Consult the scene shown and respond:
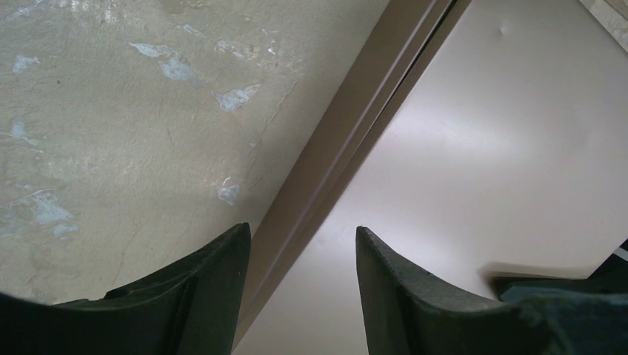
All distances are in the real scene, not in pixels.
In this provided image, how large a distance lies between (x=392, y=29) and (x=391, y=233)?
125mm

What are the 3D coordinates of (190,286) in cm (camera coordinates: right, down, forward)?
(-3.1, 2.7, 7.9)

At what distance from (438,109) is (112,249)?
23.3 cm

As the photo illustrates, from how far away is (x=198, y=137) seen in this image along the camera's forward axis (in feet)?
0.696

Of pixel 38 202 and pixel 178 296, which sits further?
pixel 38 202

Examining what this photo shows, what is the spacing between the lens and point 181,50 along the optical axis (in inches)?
7.40

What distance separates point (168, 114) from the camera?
20.0 centimetres

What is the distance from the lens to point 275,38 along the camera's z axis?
20.3 centimetres

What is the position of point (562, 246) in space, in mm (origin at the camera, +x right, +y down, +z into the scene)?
(165, 46, 214)

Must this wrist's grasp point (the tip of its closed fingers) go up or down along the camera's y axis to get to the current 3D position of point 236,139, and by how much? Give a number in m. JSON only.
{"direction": "up", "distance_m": 0.052}

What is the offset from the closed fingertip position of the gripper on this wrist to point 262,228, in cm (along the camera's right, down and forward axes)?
(-3.6, 1.5, 10.0)

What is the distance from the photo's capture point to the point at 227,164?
22.7 centimetres

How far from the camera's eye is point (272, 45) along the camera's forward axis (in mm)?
205

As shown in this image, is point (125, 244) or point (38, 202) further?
point (125, 244)

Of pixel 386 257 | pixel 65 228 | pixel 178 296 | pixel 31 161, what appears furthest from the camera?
pixel 65 228

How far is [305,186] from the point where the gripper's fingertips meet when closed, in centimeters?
6.4

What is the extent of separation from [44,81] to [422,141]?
8.18 inches

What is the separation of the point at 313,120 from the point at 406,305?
18.4 cm

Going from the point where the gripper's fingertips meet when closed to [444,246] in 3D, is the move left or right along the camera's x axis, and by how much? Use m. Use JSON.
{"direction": "right", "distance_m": 0.083}

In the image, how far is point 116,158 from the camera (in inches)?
7.88

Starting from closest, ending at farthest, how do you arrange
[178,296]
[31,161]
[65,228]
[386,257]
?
[178,296] < [386,257] < [31,161] < [65,228]

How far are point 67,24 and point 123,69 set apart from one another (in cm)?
3.1

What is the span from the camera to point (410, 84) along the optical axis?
169 mm

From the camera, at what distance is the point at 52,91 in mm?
175

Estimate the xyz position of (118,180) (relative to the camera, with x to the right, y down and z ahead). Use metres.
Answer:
(-0.129, 0.001, 0.206)

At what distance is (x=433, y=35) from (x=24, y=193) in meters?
0.253

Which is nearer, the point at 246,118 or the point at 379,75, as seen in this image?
the point at 379,75
